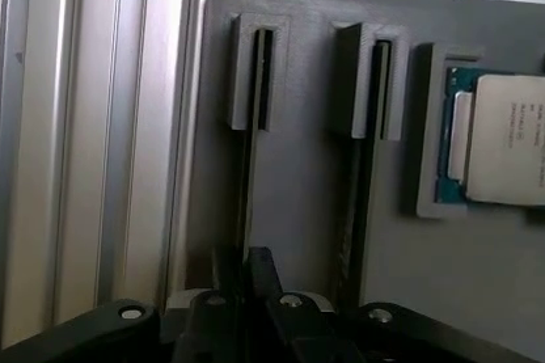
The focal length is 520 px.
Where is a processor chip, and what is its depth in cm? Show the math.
Location: (520, 136)
Edges: (514, 204), (524, 75)
Apparent span = √((524 − 514)² + (204 − 75)²) = 129 px
Actual span ≈ 4.2 cm
Distance from the camera = focal length × actual span / apparent span = 520 × 4.2 / 129 = 16.9 cm
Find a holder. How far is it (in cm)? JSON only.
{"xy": [305, 214], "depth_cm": 17.7}
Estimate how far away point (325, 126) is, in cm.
17.6
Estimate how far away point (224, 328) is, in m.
0.10
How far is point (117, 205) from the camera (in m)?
0.18
